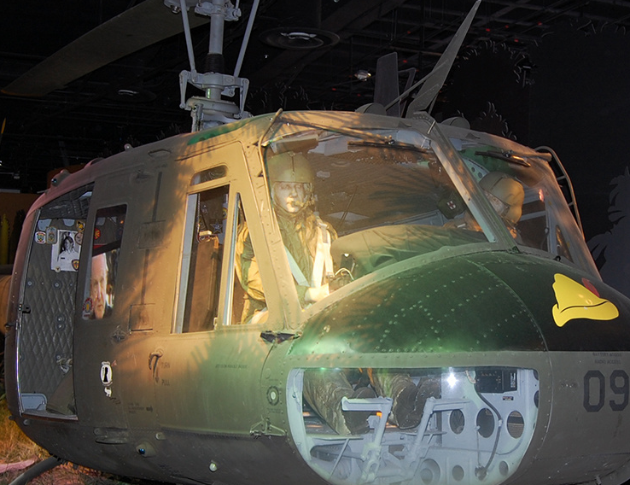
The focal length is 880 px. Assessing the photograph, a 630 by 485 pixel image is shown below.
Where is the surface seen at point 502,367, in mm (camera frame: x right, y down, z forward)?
(718, 481, 3390)

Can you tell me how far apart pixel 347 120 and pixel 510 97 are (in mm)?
3561

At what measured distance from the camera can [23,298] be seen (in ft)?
19.7

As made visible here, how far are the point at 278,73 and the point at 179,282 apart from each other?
870 cm

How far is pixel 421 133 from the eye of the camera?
14.5ft

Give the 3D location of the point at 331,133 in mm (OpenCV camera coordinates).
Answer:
(78, -518, 4240)

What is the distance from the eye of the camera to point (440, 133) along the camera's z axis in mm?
4432

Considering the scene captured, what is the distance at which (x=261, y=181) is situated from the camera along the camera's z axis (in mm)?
4058

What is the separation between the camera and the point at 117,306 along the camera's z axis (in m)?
4.72

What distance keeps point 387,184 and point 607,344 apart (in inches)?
60.4

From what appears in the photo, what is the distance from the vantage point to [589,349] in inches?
138

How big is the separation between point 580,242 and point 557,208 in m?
0.22

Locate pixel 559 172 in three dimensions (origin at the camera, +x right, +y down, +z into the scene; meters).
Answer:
(1.96, -0.56, 7.18)

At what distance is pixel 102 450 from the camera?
15.7 ft

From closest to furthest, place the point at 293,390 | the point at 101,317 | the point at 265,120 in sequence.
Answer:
the point at 293,390 → the point at 265,120 → the point at 101,317

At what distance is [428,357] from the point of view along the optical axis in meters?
3.32

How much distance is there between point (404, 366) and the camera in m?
3.31

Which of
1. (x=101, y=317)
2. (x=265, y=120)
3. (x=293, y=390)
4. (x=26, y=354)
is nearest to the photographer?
(x=293, y=390)

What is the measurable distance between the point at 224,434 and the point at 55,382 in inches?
109

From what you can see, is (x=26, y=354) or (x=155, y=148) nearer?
(x=155, y=148)

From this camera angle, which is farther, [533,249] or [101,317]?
[101,317]

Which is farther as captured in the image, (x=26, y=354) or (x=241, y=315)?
(x=26, y=354)

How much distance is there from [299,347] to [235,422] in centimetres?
50
